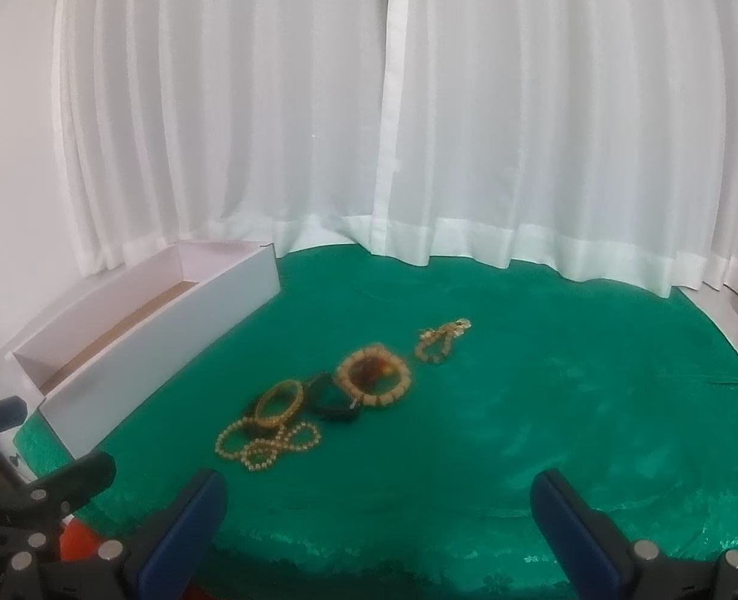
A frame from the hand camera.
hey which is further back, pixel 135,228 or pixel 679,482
pixel 135,228
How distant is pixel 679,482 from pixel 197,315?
roughly 67.6 cm
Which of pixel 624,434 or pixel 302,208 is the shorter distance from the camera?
pixel 624,434
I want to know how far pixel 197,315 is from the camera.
roughly 52.6 cm
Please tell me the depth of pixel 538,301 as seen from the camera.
roughly 62.0 cm
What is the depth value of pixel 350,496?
roughly 30.5 cm
